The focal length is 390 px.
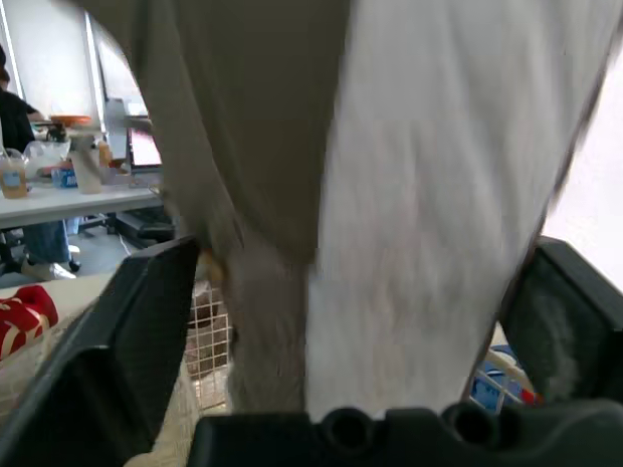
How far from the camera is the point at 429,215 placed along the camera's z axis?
0.225 feet

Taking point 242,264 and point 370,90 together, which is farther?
point 242,264

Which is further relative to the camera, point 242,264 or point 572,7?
point 242,264

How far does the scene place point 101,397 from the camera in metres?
0.062

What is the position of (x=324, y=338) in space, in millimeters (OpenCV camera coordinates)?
(2, 21, 78)

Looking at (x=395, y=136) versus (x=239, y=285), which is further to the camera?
(x=239, y=285)

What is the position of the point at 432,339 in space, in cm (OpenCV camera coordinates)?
(2.5, 2.2, 8.1)

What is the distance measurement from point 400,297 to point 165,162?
0.065m

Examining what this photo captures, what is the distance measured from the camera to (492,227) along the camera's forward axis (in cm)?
7.1

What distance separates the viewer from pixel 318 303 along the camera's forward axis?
2.94 inches

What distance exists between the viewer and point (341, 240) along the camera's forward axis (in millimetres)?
71

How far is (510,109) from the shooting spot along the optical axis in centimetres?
6.4

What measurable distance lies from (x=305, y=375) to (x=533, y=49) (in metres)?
0.072

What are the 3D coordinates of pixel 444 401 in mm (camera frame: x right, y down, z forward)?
(31, 39, 89)

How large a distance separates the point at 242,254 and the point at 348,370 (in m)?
0.033

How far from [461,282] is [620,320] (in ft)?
0.082

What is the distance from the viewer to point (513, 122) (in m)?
0.065

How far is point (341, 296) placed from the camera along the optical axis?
0.074 m

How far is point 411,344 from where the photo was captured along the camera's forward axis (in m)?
0.081

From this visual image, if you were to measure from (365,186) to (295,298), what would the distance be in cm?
2.6

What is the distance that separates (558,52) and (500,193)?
24 millimetres
